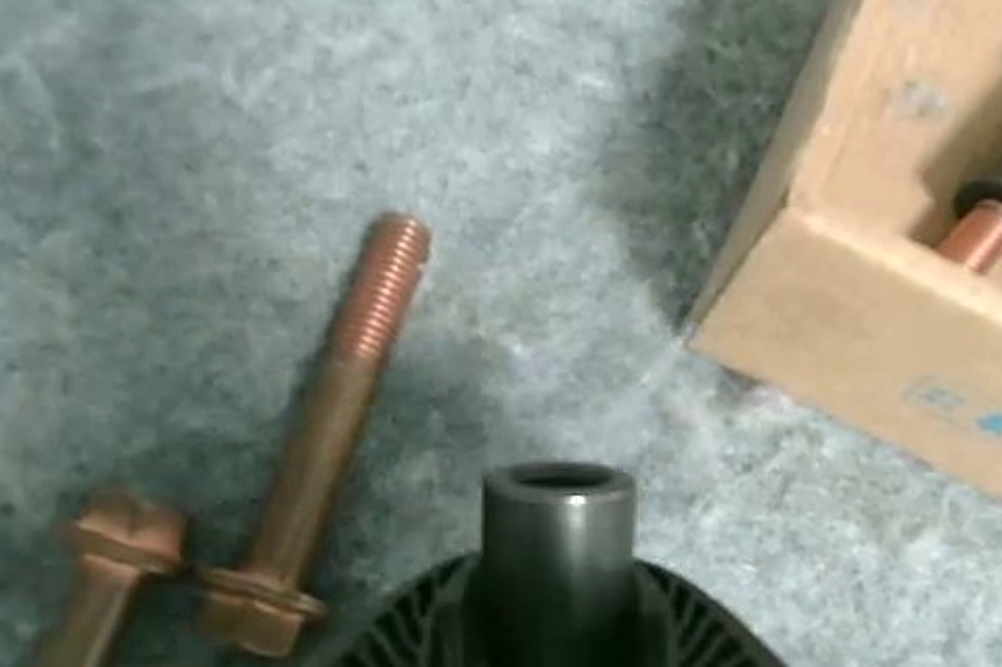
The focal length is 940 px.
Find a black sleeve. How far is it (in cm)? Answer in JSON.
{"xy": [557, 636], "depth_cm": 11.0}
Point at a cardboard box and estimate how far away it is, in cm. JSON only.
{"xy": [959, 375], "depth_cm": 13.4}
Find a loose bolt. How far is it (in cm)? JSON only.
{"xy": [333, 429], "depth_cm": 14.5}
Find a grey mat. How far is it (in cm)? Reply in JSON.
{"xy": [166, 93], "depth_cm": 16.3}
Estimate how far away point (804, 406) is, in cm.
16.4
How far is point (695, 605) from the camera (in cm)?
11.2
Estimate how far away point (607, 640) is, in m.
0.113
